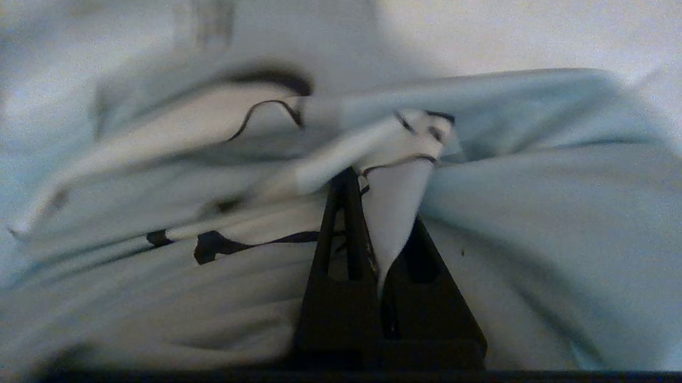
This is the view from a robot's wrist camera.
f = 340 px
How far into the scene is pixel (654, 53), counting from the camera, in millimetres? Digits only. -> 377
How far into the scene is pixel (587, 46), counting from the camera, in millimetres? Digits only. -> 379
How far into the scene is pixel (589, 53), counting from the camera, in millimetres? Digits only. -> 376
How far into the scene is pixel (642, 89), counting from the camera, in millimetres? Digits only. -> 363
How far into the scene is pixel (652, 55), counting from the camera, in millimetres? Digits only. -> 377
